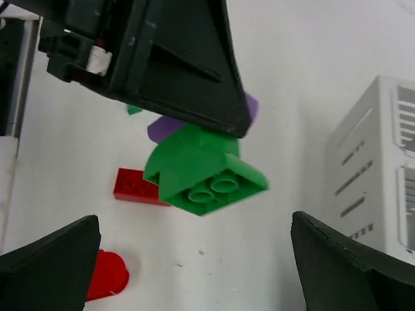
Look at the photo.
distance gripper fingertips→the green lego at (206, 176), in cm? Round it. Answer in JSON.
Answer:
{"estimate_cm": 2}
